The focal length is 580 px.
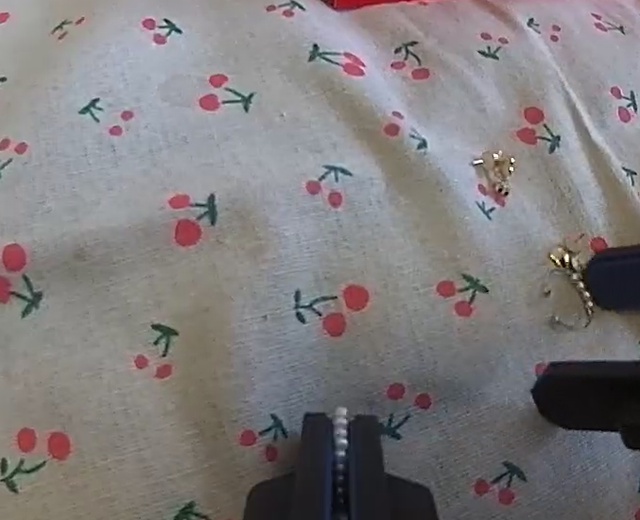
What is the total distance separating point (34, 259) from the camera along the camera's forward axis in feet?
0.421

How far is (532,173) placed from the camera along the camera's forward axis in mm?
159

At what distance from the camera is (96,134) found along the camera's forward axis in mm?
144

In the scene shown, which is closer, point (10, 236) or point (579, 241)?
point (10, 236)

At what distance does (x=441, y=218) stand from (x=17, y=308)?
107 mm

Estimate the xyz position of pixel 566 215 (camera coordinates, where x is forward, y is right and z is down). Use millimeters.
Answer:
(153, 69, -13)

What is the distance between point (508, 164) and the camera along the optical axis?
159mm

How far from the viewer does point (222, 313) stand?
0.129 metres

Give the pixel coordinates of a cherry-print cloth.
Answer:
(77, 164)

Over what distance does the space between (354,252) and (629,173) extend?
0.096 m

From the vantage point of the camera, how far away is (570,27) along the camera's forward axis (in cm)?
19.1

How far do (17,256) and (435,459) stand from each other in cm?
10.8

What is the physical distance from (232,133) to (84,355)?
69 mm

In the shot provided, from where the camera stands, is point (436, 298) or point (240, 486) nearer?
point (240, 486)

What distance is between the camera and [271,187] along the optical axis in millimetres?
144

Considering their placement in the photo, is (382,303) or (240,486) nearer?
(240,486)

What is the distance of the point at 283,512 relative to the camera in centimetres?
8.7

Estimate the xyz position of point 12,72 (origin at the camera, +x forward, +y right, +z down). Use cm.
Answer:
(15.6, -9.5, -5.9)
